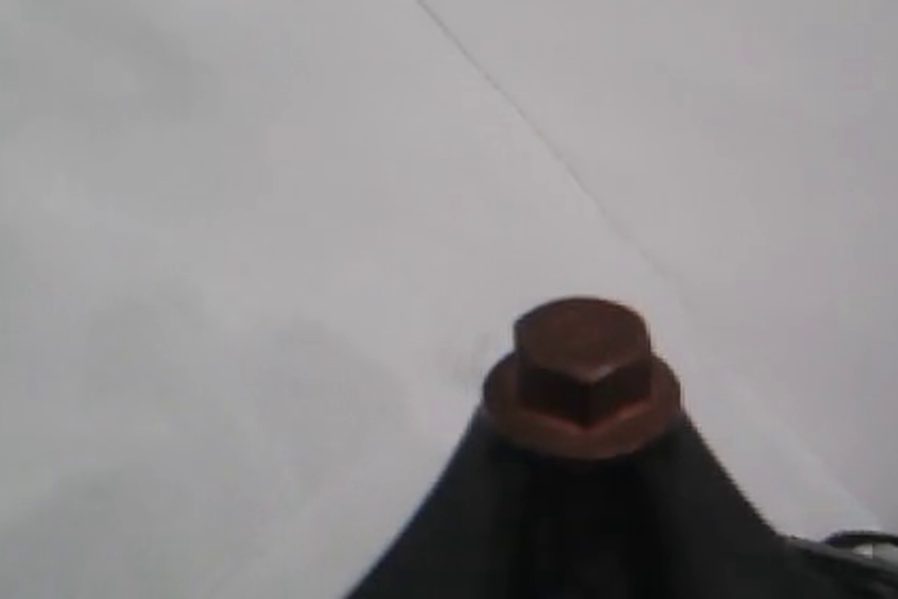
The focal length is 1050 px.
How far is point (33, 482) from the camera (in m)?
0.355
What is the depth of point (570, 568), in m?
0.104
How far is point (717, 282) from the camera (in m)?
0.699
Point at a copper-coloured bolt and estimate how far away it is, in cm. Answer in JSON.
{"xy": [581, 389], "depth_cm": 10.0}
